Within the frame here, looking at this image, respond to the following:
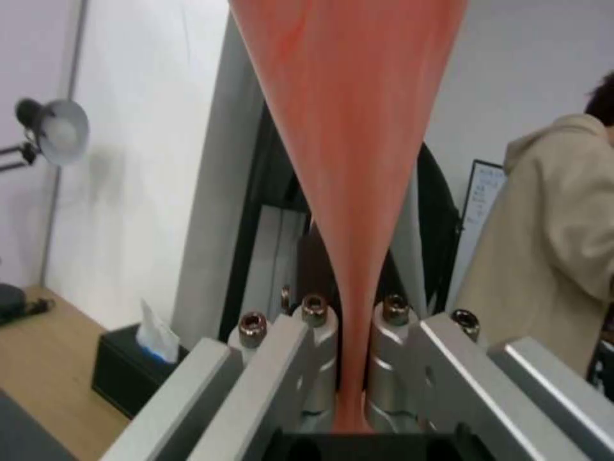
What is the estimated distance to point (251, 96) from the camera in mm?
896

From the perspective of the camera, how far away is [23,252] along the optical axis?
0.96 metres

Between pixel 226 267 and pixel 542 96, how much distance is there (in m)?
2.46

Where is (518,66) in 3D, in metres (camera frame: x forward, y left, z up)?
(2.275, -1.563, 0.926)

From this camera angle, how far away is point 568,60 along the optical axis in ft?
7.09

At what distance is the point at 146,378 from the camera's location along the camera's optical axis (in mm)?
614

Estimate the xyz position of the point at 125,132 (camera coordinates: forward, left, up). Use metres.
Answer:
(0.878, 0.525, 0.214)

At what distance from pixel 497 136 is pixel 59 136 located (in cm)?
259.5

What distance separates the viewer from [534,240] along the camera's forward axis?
2.670 ft

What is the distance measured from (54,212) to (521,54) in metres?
2.88

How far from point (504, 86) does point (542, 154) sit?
1.84 m

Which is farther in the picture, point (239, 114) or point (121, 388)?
point (239, 114)

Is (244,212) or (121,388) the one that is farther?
(244,212)

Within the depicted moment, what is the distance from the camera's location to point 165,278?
32.30 inches

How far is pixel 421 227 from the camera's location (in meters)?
1.48

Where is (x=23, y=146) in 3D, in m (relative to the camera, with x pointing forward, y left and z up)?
(0.752, 0.703, 0.157)

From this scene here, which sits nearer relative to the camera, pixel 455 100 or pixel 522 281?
pixel 522 281

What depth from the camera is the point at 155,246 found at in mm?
834

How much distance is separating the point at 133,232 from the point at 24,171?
0.43 m

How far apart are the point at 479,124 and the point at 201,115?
7.470 feet

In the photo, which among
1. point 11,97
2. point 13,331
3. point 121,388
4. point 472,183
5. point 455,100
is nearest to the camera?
point 121,388

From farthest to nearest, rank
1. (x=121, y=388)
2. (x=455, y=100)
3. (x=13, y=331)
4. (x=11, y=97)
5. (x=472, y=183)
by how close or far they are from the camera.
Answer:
(x=455, y=100), (x=472, y=183), (x=11, y=97), (x=13, y=331), (x=121, y=388)

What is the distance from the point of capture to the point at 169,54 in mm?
820
